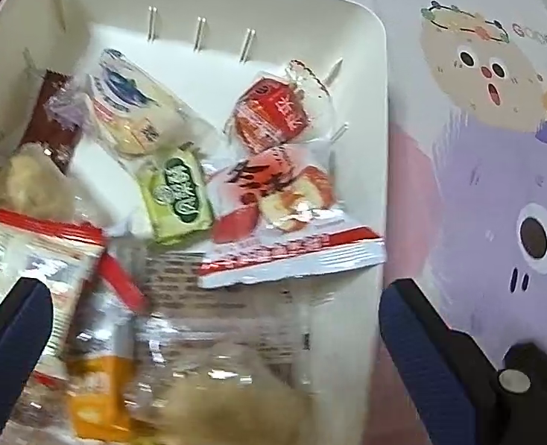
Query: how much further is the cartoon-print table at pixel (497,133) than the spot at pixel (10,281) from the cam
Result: approx. 20.0 cm
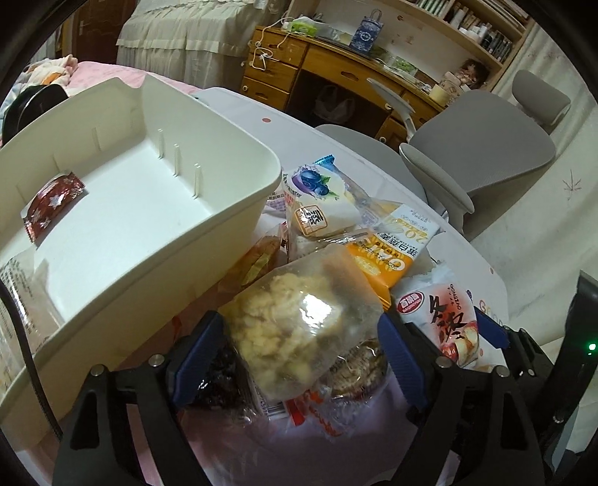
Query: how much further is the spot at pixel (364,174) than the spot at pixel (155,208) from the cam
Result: approx. 11.9 cm
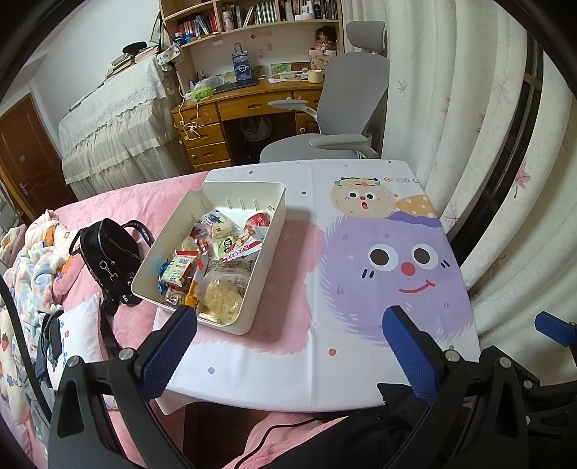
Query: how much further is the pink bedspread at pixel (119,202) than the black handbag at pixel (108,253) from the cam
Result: approx. 38.0 cm
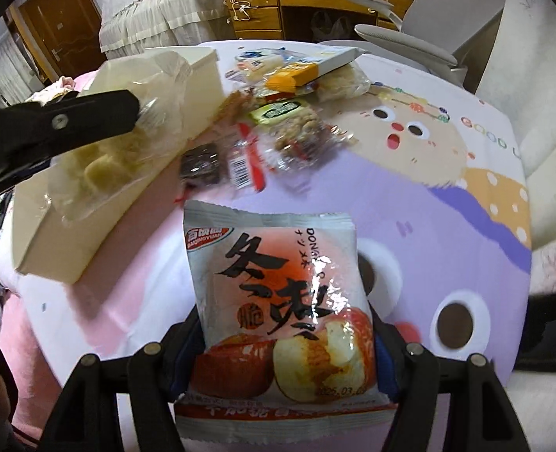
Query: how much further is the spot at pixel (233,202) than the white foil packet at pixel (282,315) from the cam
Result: approx. 12.7 cm
